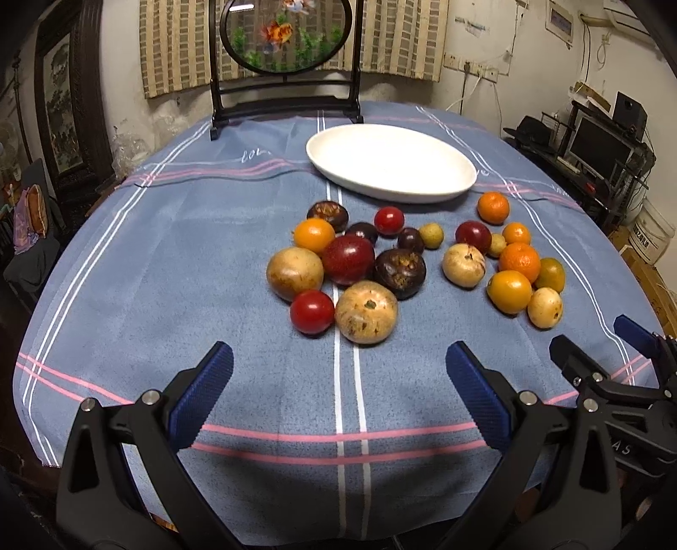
Q1. For a two-finger grasp, how wide is the red tomato near (x=311, y=312) (millimeters)? Use a full sentence.
A1. The red tomato near (x=311, y=312) is approximately 30 mm in width.

Q2. Across, is the tan round fruit near (x=365, y=316) bigger than 30 mm? Answer yes or no.
A2. Yes.

Q3. Please estimate how far the red tomato near (x=311, y=312) lies from the white oval plate near (x=379, y=161). Give it in millimeters. Use a full sentence.
A3. Taking depth into account, the red tomato near (x=311, y=312) and the white oval plate near (x=379, y=161) are 301 mm apart.

Q4. Looking at this photo, is the white oval plate or the tan round fruit near (x=365, y=316) farther from where the picture was taken? Use a full sentence.
A4. Between the white oval plate and the tan round fruit near (x=365, y=316), the more distant from the lens is the white oval plate.

